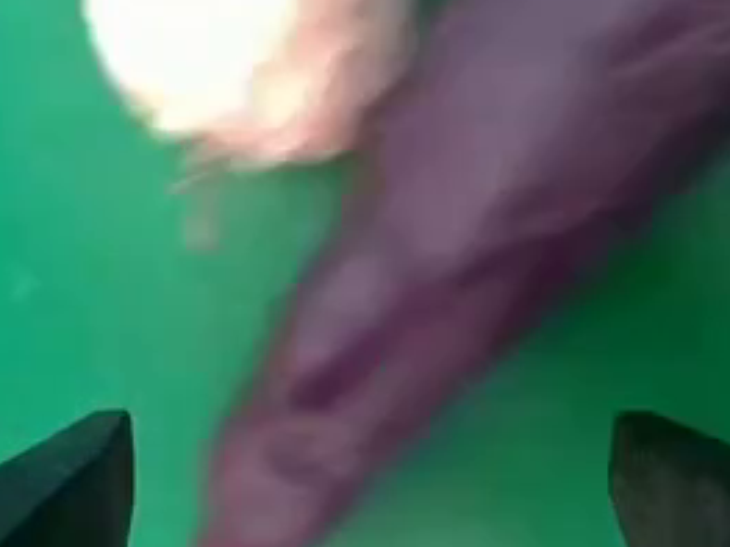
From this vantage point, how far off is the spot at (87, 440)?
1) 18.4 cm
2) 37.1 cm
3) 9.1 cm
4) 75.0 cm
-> 3
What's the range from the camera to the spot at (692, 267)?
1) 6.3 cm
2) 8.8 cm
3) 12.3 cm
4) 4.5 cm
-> 3
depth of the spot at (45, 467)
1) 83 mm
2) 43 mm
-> 1
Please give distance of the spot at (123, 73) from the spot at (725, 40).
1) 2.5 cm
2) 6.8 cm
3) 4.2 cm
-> 2
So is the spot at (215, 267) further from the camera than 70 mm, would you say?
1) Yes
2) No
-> 1
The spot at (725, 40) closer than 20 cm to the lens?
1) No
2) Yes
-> 2
